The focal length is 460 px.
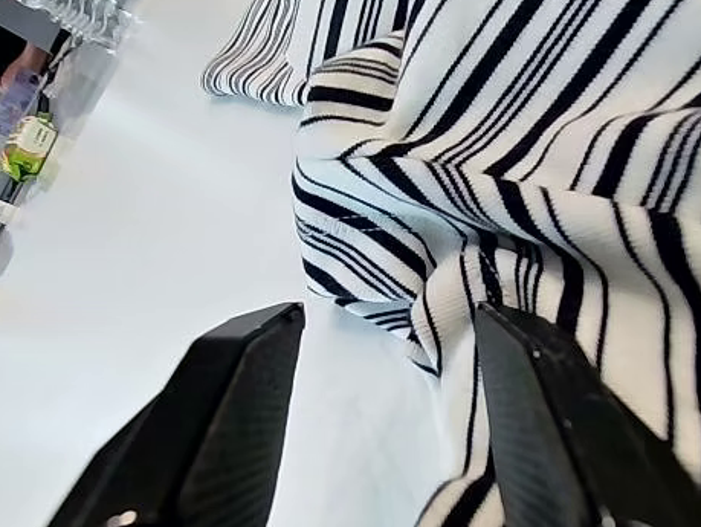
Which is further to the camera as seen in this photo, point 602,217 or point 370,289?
point 370,289

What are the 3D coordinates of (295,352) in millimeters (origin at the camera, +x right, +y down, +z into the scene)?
(-12, 19, 99)

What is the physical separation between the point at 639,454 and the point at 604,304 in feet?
0.123

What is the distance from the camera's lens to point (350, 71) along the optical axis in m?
0.150

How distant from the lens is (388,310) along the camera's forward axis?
12.5cm

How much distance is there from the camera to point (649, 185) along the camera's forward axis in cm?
8.1

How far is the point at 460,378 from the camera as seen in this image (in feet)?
0.336

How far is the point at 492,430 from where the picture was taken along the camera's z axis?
82mm

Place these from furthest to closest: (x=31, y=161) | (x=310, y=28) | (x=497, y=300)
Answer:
(x=31, y=161)
(x=310, y=28)
(x=497, y=300)

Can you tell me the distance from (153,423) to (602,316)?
77mm

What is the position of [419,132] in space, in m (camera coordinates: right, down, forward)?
(0.020, -0.037, 0.132)

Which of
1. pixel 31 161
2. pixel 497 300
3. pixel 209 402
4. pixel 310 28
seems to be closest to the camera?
pixel 209 402

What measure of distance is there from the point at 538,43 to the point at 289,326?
8.9 centimetres

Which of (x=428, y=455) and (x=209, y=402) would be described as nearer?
(x=209, y=402)

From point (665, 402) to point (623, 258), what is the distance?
27 millimetres

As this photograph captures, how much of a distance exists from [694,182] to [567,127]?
32 mm

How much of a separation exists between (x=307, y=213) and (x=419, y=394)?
62 millimetres

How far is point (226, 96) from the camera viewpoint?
28.4 centimetres

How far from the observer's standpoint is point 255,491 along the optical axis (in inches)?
2.87

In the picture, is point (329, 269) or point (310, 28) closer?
point (329, 269)

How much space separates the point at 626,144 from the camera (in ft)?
0.281

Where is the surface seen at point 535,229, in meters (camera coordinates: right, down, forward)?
(0.040, -0.007, 0.098)

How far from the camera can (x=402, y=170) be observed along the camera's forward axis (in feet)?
0.387
